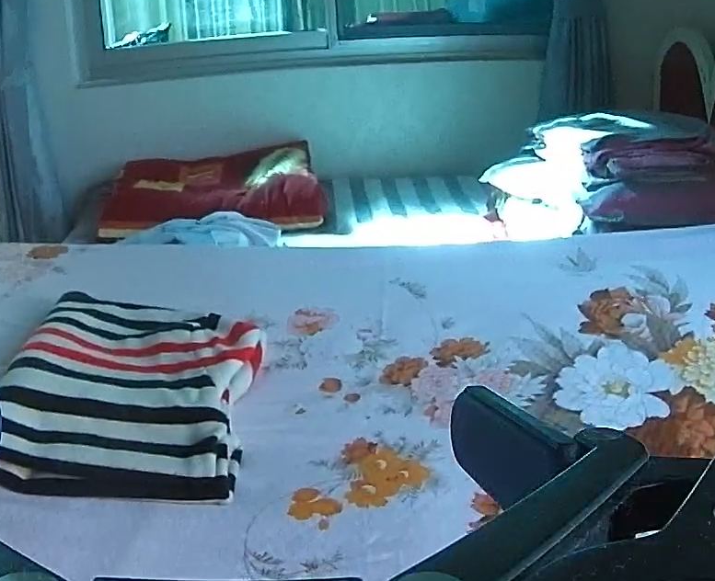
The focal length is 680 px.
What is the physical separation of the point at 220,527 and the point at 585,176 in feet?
4.019

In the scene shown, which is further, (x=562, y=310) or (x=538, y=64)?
(x=538, y=64)

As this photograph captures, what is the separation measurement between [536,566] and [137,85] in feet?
7.769

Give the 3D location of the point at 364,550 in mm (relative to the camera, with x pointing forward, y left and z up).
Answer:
(460, -11, -182)

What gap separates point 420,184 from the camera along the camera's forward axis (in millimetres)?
2215

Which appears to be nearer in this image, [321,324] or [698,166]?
[321,324]

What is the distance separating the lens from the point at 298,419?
609mm

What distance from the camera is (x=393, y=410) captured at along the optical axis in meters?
0.618

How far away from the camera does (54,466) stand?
0.490 meters

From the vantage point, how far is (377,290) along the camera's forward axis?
84.7cm

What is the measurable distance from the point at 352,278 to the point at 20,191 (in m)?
1.743

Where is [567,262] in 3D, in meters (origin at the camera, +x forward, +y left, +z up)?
(0.897, -0.284, 0.033)

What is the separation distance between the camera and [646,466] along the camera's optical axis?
89 millimetres

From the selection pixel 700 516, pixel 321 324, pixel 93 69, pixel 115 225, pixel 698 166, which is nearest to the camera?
pixel 700 516

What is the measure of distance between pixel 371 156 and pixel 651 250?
1504 millimetres

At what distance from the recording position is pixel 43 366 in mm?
568

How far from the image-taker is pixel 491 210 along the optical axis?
1.941 m

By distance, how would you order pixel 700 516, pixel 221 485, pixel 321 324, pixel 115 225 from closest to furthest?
pixel 700 516
pixel 221 485
pixel 321 324
pixel 115 225

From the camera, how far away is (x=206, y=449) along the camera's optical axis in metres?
0.514

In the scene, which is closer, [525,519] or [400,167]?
[525,519]

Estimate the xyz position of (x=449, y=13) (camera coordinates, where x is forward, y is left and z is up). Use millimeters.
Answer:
(2383, -368, 1004)

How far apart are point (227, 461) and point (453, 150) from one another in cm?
194.4

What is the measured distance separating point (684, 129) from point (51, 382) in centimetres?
151.3
